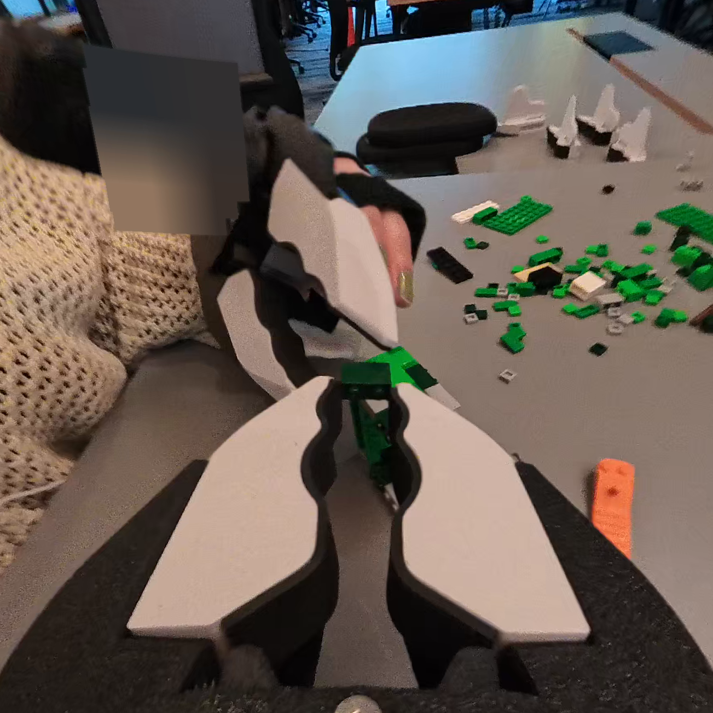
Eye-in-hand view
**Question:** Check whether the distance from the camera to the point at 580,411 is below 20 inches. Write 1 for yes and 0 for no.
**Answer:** 1

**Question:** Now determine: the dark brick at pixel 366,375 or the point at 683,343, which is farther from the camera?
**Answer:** The point at 683,343

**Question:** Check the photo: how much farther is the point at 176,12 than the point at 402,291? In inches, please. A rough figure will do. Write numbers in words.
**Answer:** Nineteen inches

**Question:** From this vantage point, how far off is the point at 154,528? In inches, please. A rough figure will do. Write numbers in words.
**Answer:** Three inches

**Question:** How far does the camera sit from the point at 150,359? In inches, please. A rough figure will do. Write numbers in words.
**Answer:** Fourteen inches

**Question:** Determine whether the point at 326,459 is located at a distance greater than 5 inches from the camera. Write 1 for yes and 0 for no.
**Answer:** 0

